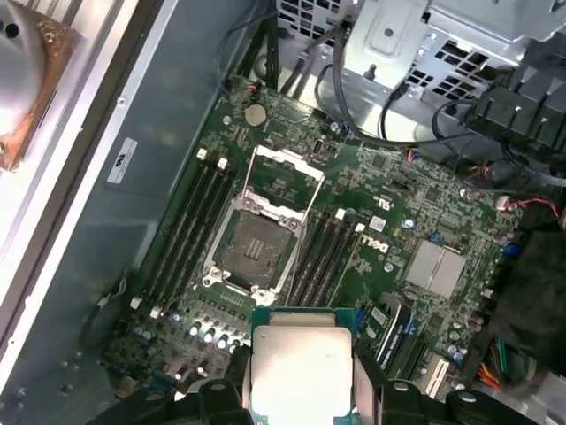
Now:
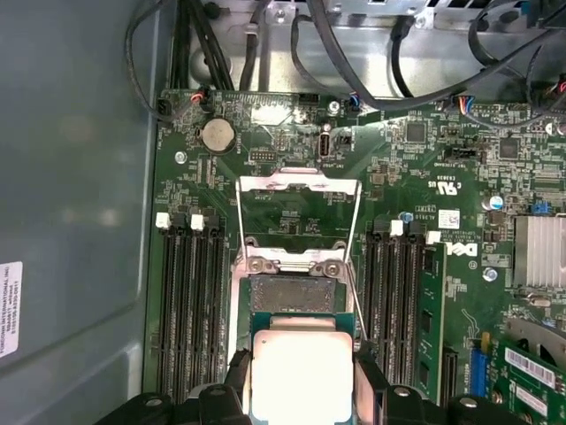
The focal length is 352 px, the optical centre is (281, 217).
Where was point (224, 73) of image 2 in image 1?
[274, 77]
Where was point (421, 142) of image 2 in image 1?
[379, 169]
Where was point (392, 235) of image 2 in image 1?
[336, 217]
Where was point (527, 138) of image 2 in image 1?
[446, 193]
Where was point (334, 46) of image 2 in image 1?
[339, 91]
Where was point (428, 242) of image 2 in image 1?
[355, 229]
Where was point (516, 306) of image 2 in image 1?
[397, 293]
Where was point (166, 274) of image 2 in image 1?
[190, 188]
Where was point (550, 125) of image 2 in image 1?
[464, 190]
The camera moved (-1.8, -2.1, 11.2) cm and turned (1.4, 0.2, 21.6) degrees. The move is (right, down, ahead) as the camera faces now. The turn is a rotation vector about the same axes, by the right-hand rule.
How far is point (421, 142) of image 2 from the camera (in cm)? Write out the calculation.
Same point in image 1: (379, 169)
Lens distortion: small
With the camera's turn undone = (379, 169) rotated by (-1.4, -0.2, -21.6) degrees = (354, 145)
Shift in x = 354 - 421 = -67 px
Pixels from centre = 354 - 281 = 73 px
Depth = (focal length * move right - pixels from centre * move ahead) / shift = (352 * (-1.8) - 73 * 11.2) / (-67) = (-633.6 - 817.6) / (-67) = -1451.2 / (-67) = 21.7 cm
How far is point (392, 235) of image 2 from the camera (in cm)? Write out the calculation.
Same point in image 1: (336, 217)
Lens distortion: small
With the camera's turn undone = (336, 217) rotated by (-1.4, -0.2, -21.6) degrees = (332, 205)
Shift in x = 332 - 392 = -60 px
Pixels from centre = 332 - 281 = 51 px
Depth = (focal length * move right - pixels from centre * move ahead) / shift = (352 * (-1.8) - 51 * 11.2) / (-60) = (-633.6 - 571.2) / (-60) = -1204.8 / (-60) = 20.1 cm
